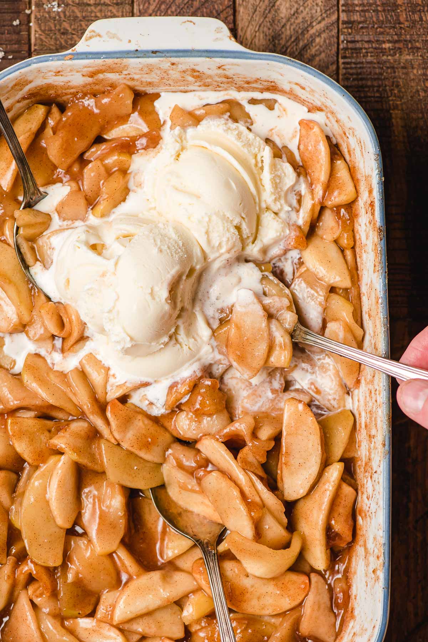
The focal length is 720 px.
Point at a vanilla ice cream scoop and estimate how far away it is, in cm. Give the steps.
Position in the image: (130, 278)
Opposite edges: (54, 266), (194, 288)
Span in pixels = √((194 − 54)² + (288 − 266)²) = 142 px
Physical span ≈ 7.0 cm
Distance from the camera = focal length × physical span / span in pixels = 720 × 7.0 / 142 = 35.5 cm
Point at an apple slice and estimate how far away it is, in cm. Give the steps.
Position in the image: (256, 589)
Opposite edges: (193, 574), (303, 597)
Span in pixels = √((303 − 193)² + (597 − 574)²) = 112 px
Physical span ≈ 5.6 cm
Distance from the camera = focal length × physical span / span in pixels = 720 × 5.6 / 112 = 36.0 cm
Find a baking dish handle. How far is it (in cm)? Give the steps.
Position in the image: (156, 35)
Opposite edges: (65, 52), (231, 34)
Span in pixels = √((231 − 65)² + (52 − 34)²) = 167 px
Physical span ≈ 8.3 cm
Distance from the camera = focal length × physical span / span in pixels = 720 × 8.3 / 167 = 35.8 cm
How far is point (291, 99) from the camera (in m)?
0.39
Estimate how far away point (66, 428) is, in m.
0.37
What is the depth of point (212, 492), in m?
0.36
